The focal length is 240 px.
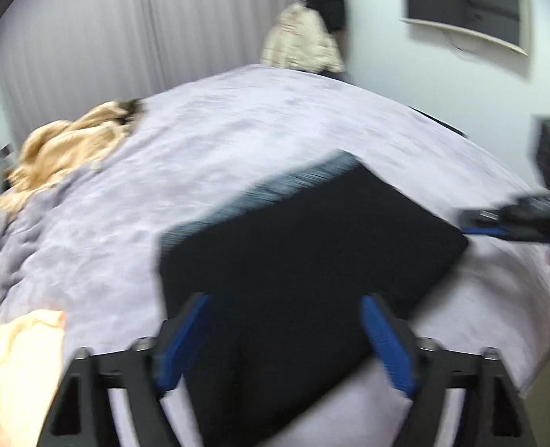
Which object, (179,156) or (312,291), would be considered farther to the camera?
(179,156)

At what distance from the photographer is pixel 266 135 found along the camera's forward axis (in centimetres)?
47.6

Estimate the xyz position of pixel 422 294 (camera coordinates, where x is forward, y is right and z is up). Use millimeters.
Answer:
(160, 117, -56)

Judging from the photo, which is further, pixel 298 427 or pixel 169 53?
pixel 169 53

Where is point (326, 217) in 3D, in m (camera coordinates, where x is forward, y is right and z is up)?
(0.217, 0.047, 0.005)

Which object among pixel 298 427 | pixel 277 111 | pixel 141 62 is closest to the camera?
pixel 298 427

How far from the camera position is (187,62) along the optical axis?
4.624 feet

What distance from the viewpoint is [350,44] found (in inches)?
55.28

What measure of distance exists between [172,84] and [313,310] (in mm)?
1895

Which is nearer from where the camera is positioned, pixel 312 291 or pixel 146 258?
pixel 312 291

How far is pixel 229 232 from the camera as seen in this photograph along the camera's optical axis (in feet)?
0.733

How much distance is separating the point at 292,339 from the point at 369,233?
0.364 ft

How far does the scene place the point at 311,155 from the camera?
393 mm

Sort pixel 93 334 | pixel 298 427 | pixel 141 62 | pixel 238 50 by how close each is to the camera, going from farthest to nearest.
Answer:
pixel 238 50 > pixel 141 62 > pixel 93 334 > pixel 298 427

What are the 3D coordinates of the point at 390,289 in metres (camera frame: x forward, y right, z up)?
(0.163, 0.088, -0.050)

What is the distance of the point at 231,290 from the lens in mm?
185

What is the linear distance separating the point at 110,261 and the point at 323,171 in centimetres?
32.4

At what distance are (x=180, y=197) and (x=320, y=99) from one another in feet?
1.611

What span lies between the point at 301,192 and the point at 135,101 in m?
1.120

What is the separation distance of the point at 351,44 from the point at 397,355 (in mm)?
2026

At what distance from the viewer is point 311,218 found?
0.219 m

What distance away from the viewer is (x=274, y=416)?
4.88 inches

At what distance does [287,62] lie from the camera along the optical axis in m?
1.585
